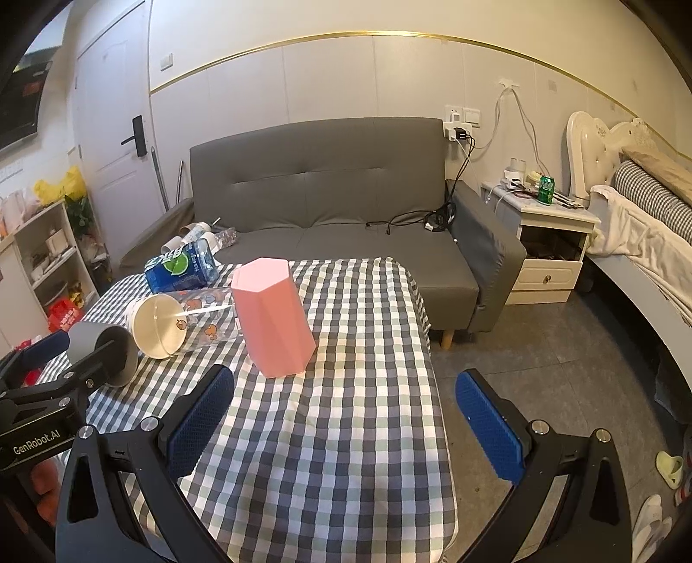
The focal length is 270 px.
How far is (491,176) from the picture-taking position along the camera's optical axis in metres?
1.055

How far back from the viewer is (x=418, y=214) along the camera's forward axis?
1.038 m

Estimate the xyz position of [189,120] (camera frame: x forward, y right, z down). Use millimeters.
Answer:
(978, -792, -862)

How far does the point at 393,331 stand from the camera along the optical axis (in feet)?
0.911

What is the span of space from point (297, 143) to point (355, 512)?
3.767ft

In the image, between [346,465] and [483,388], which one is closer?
[483,388]

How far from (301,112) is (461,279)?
0.954 m

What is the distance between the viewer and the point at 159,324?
0.244 metres

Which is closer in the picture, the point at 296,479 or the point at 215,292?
the point at 296,479

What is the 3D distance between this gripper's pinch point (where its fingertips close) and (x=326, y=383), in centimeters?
11.1

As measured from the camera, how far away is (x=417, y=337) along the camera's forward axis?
0.268 metres

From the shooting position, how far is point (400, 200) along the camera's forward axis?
40.42 inches

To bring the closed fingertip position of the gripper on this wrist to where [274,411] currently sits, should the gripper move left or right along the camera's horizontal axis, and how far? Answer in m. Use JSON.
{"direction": "left", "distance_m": 0.061}

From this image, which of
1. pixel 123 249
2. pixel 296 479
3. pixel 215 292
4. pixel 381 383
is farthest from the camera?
pixel 123 249

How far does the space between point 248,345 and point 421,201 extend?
976 mm

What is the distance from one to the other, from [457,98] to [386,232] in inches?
28.24

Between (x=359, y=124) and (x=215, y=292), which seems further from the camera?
(x=359, y=124)

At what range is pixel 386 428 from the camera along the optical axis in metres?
0.188

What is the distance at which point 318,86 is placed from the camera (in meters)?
0.903

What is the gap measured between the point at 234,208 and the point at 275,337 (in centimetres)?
107.6

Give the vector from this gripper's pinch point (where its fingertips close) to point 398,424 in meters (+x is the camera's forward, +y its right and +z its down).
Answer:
(0.060, 0.041, 0.069)

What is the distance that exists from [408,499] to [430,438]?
5.3cm

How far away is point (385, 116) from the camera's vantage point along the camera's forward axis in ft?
3.160

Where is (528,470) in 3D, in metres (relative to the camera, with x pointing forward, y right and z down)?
(0.044, 0.047, 0.046)

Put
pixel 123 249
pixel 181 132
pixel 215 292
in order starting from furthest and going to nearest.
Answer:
1. pixel 181 132
2. pixel 123 249
3. pixel 215 292

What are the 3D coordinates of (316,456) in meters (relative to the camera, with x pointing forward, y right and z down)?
(0.171, -0.022, 0.123)

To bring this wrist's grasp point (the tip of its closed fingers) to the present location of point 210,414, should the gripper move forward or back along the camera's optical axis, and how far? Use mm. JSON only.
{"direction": "back", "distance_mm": 50}
